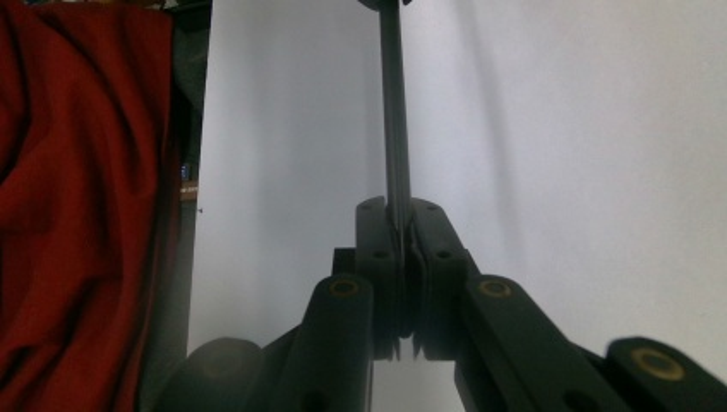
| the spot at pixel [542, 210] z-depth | 139 millimeters |
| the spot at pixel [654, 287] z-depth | 129 millimeters |
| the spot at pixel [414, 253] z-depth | 83 millimeters |
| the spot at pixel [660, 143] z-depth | 134 millimeters |
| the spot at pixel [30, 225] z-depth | 211 millimeters |
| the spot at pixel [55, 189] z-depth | 211 millimeters |
